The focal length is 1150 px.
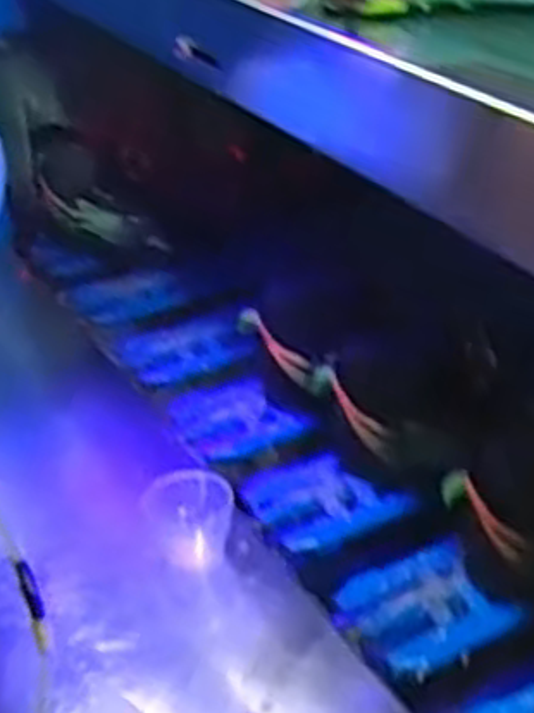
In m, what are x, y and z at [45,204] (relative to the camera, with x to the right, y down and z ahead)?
(-0.260, -0.179, 1.335)

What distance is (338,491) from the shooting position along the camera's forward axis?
960 millimetres

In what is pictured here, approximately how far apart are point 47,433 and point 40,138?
15.82 inches

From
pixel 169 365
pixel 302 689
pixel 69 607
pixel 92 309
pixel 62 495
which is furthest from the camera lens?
pixel 62 495

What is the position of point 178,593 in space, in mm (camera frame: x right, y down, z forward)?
(-66, 174, 859)

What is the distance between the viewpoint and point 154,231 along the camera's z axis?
1309 mm

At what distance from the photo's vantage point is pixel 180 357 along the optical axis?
115.2cm

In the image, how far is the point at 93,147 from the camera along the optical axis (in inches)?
51.69

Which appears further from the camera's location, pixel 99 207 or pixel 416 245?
pixel 99 207

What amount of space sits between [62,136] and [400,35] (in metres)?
0.718

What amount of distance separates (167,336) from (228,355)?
0.065m

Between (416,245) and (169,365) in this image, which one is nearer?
(416,245)

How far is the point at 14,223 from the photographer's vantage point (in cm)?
134.3

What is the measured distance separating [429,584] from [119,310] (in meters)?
0.542

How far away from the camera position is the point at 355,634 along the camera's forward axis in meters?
0.819

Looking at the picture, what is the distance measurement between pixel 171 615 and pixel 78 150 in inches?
25.32

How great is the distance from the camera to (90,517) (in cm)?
155.1

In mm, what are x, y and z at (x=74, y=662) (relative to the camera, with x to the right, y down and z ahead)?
(-138, 218, 834)

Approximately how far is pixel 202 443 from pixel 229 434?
26 mm

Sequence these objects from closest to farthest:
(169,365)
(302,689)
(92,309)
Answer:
(302,689), (169,365), (92,309)

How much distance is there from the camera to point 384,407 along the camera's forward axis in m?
0.930

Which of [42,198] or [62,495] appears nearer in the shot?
[42,198]

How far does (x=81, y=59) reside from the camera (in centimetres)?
128.3
